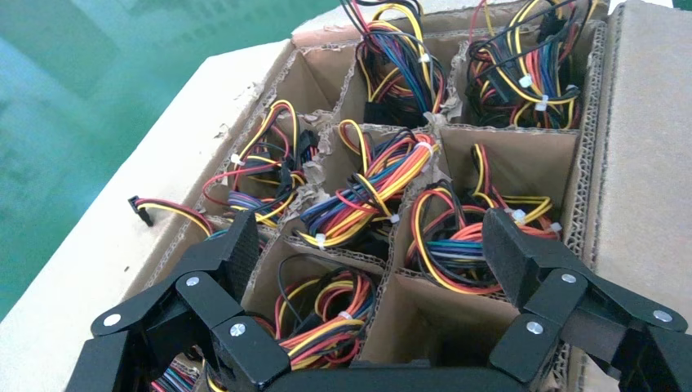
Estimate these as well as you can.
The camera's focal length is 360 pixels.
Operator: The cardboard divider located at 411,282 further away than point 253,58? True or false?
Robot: False.
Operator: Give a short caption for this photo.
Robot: Gripper above a box of cable bundles
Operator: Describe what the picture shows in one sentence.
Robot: A black two-fingered gripper is over an open cardboard box split into compartments, most of which hold bundles of colourful wires.
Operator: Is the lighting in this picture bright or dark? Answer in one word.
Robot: Bright
